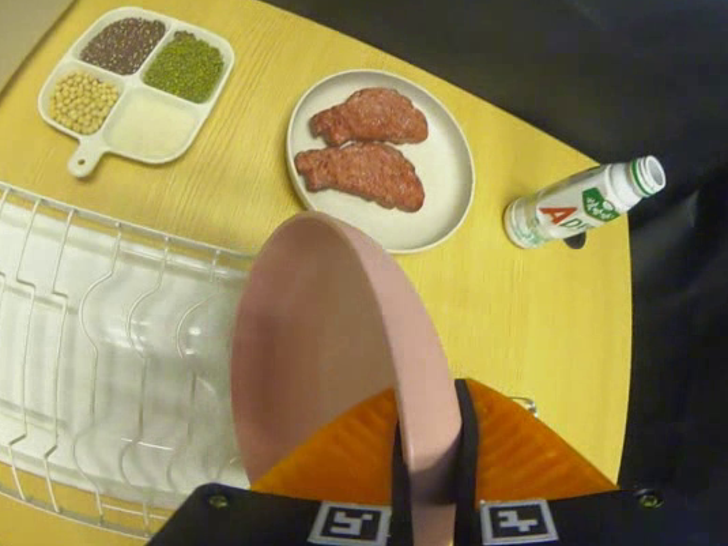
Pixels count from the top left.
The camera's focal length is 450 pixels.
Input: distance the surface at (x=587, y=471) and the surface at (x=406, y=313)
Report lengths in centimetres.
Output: around 7.2 centimetres
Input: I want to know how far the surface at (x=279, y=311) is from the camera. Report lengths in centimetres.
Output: around 25.5 centimetres
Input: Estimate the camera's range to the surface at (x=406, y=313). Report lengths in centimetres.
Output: around 13.1 centimetres
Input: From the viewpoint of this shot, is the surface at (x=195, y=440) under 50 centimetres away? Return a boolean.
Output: true
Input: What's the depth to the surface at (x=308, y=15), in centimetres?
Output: around 44.4 centimetres
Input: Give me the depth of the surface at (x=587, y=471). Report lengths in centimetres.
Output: around 8.4 centimetres
